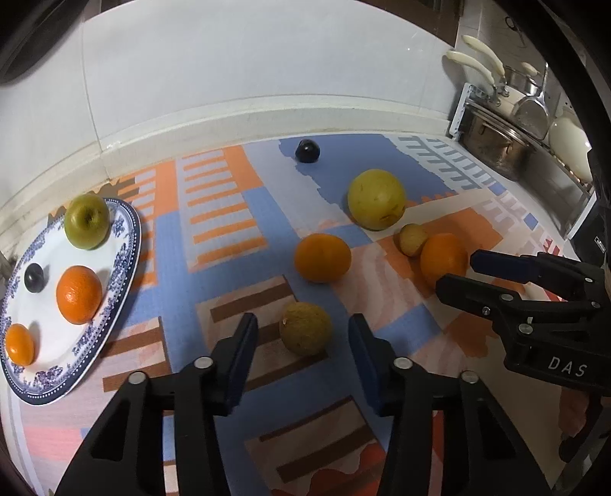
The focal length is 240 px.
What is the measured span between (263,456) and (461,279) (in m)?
0.142

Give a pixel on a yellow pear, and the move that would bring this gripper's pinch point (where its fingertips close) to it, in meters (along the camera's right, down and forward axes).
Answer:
(376, 198), offset (0.055, -0.079, 0.033)

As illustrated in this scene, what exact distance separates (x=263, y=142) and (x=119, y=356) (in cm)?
28.6

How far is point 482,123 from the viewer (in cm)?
34.3

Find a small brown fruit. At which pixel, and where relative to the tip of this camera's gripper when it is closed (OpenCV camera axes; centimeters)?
(412, 239), offset (8.4, -5.0, 3.3)

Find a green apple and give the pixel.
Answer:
[87, 221]

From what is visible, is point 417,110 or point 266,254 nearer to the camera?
point 266,254

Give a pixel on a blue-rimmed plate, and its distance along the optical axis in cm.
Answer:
(126, 267), 13.2 cm

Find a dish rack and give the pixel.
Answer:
(464,109)

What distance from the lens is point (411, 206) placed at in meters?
0.224

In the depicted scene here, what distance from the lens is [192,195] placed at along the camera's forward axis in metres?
0.206

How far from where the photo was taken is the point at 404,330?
0.135 metres

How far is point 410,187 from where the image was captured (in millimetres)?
250

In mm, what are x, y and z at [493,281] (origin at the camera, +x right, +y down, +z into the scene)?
(181, 21, 167)

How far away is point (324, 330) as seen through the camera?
11.3cm

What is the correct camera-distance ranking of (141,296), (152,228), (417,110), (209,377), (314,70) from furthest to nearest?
(417,110), (314,70), (152,228), (141,296), (209,377)

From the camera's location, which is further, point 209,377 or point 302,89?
point 302,89

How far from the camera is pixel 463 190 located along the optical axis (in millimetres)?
272

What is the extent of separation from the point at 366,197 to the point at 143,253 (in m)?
0.180

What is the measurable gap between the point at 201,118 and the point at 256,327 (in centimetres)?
28.6

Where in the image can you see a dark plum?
(307, 151)

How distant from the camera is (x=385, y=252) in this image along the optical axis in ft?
0.583

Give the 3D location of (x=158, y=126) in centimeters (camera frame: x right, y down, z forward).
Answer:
(-19.0, -17.4, 22.9)
